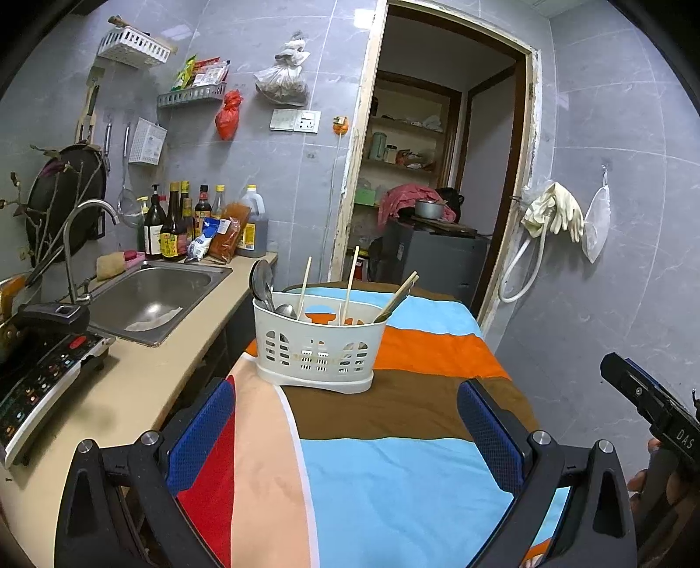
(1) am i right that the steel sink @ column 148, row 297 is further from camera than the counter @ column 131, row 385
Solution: Yep.
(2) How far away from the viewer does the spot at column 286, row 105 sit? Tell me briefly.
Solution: Close to 0.748 m.
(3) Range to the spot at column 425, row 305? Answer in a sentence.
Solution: The depth is 0.713 m.
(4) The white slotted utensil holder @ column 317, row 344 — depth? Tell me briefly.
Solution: 0.357 m or so.
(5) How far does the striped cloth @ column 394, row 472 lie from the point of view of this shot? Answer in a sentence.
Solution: It's roughly 0.273 m from the lens.
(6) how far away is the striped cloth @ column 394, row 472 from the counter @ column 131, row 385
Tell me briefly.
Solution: Best guess: 0.399 m.
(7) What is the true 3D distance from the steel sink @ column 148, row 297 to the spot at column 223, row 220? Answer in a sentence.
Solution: The distance is about 0.367 m.
